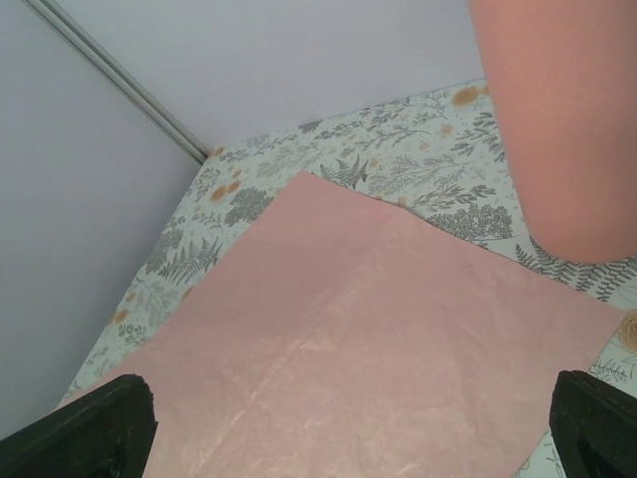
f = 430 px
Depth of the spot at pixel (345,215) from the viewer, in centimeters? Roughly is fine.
60 cm

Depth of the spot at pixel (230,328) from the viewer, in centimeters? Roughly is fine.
61 cm

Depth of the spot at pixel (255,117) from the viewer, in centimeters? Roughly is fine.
87 cm

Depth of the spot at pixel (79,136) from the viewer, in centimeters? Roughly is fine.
82 cm

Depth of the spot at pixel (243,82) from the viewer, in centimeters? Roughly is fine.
80 cm

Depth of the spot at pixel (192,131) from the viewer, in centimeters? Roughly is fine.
98 cm

